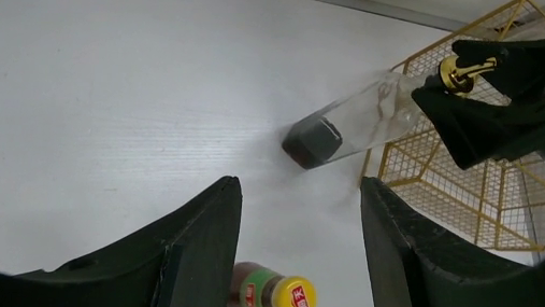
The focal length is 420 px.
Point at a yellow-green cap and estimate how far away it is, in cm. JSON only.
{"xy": [293, 299], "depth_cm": 30.3}
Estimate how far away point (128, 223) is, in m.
0.427
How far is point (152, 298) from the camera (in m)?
0.071
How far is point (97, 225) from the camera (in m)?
0.412
